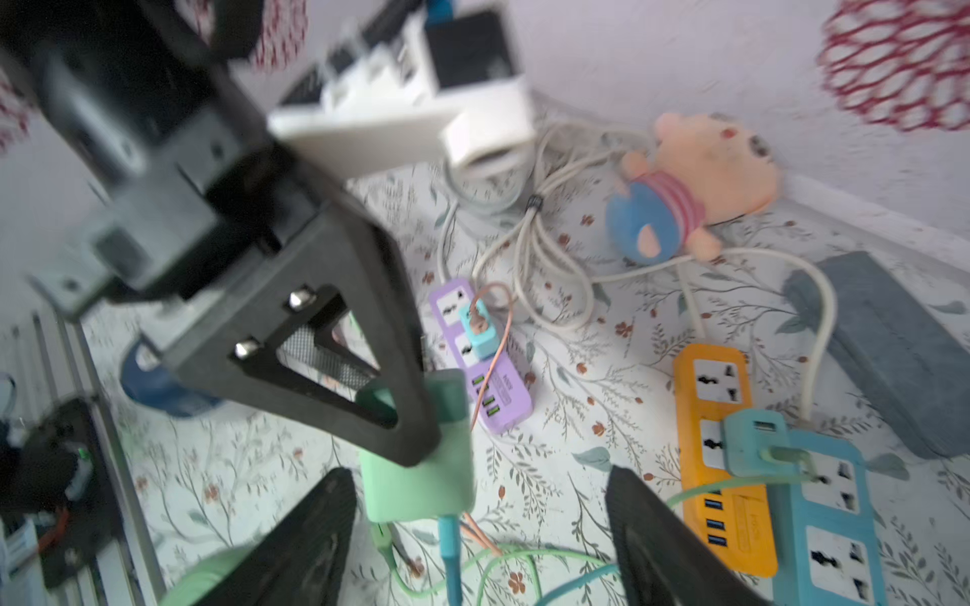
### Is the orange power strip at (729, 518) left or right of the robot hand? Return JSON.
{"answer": "right"}

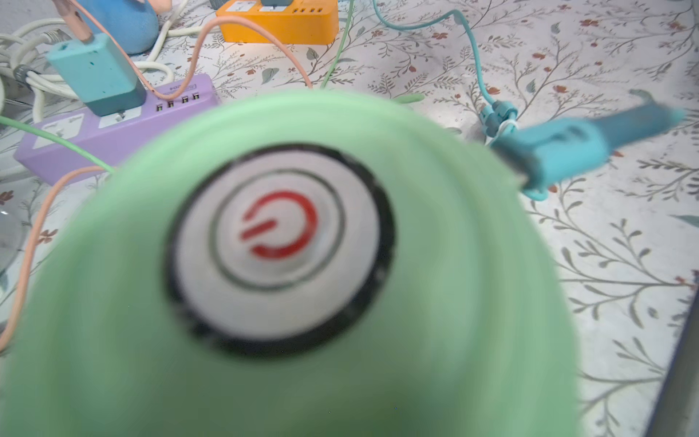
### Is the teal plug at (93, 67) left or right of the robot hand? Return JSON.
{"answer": "left"}

